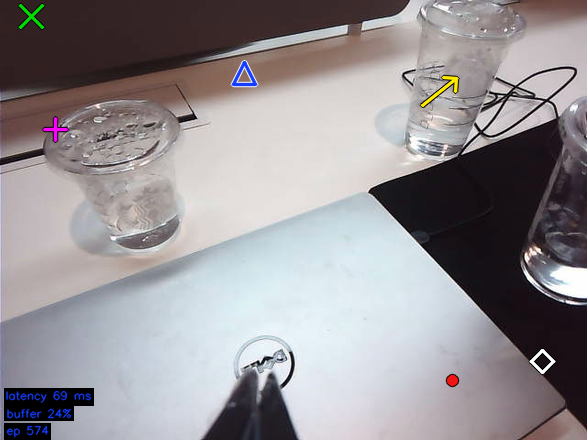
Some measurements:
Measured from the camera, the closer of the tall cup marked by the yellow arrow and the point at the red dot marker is the point at the red dot marker.
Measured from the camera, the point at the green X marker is 478 mm away.
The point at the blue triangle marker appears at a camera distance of 603 mm.
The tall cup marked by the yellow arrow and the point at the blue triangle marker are 316 mm apart.
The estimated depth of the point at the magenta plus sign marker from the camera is 308 mm.
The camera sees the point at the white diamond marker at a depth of 302 mm.
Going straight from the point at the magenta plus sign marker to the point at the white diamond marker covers 393 mm.
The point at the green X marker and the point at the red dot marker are 572 mm apart.
